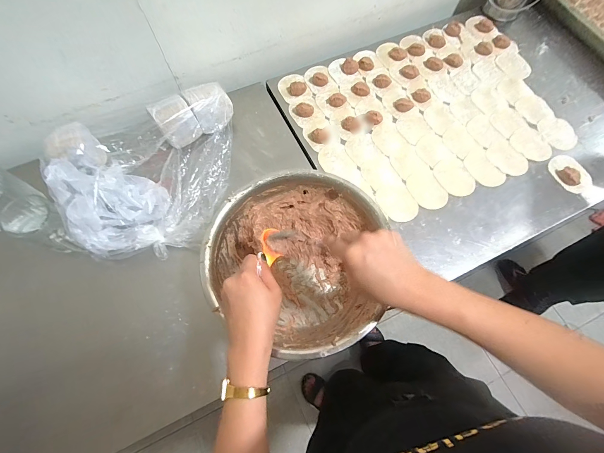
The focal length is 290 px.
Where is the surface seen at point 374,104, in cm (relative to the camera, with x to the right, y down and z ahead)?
(17.3, -29.2, 69.7)

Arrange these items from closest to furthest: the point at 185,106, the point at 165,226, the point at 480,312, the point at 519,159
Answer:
the point at 480,312 → the point at 165,226 → the point at 185,106 → the point at 519,159

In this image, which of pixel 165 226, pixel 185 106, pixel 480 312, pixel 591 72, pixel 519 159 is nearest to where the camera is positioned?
pixel 480 312

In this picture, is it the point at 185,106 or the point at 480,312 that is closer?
the point at 480,312

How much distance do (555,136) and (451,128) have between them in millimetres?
234

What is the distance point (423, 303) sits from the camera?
289mm

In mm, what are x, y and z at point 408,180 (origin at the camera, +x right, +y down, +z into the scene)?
(227, -98, 618)

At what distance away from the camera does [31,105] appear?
1.917 feet

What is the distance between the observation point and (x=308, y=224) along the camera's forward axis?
20.73 inches

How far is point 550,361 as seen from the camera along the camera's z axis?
26.3 cm

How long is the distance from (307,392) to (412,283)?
104.5 cm

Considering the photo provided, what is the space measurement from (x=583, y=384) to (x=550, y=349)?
34mm

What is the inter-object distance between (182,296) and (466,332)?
0.45m

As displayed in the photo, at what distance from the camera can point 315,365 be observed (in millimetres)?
1179

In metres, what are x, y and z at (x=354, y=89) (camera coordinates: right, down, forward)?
(0.126, -0.330, 0.697)

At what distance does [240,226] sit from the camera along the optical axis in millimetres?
517

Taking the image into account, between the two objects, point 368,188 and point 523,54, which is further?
point 523,54

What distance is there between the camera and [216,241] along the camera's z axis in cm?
45.8

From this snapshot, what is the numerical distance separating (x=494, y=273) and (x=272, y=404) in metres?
1.14

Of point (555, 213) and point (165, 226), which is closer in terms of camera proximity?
point (165, 226)

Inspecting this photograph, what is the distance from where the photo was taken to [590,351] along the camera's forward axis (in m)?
0.26

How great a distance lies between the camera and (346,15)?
2.371 feet

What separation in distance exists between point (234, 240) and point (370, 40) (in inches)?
26.43
